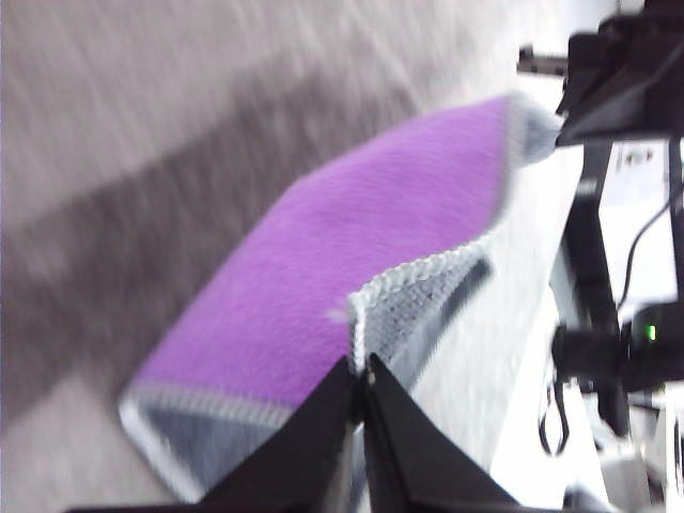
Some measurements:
In the actual world, the surface at [385, 35] is how far from the surface at [415, 192] (metres)?
~0.134 metres
how much further back is the surface at [451, 187] compared to the surface at [377, 445]
Use metres.
~0.111 metres
Give me the range from the camera to the surface at [298, 136]. Use metres.
~0.208 metres
Can you estimate how far the surface at [149, 232] is from the surface at [298, 136] (metres)?
~0.083 metres
